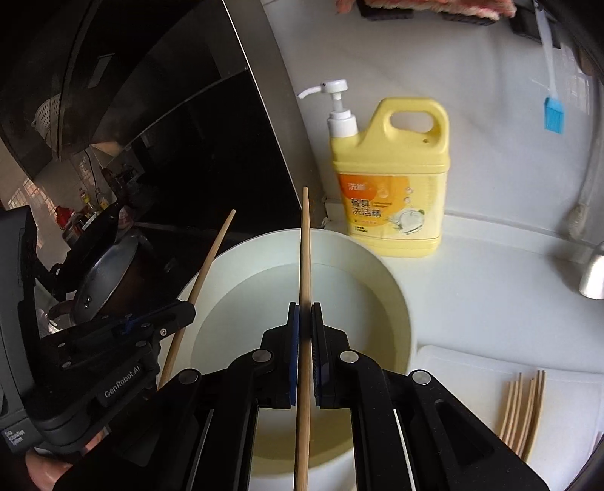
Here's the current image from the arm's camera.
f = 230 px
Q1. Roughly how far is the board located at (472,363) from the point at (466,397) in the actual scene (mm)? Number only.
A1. 40

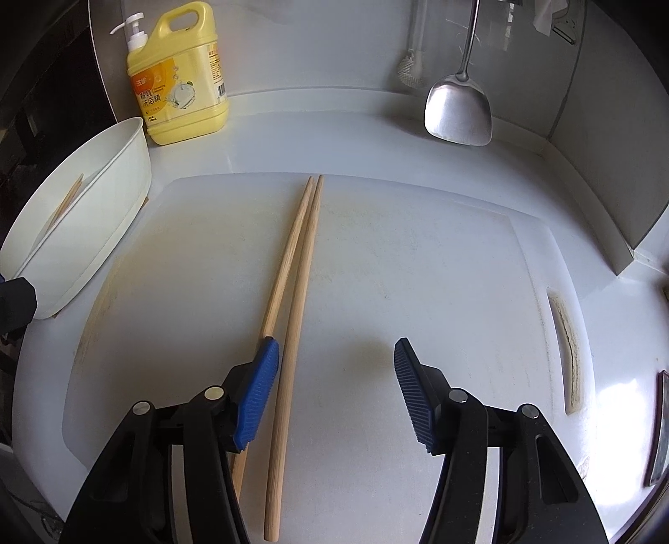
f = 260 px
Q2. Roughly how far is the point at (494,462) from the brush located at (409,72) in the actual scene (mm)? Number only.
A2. 420

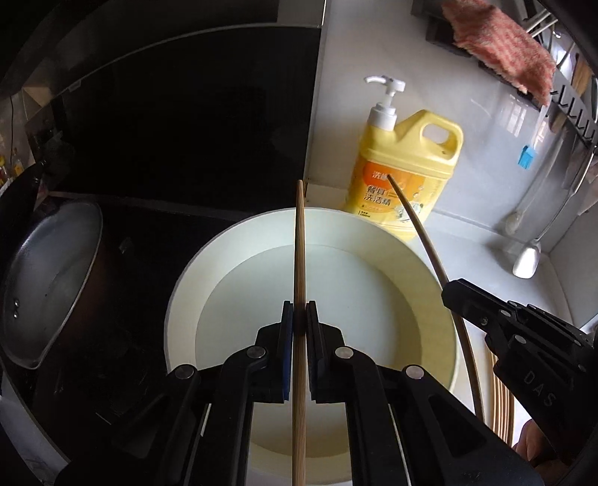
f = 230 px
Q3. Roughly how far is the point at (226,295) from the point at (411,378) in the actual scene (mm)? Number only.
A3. 227

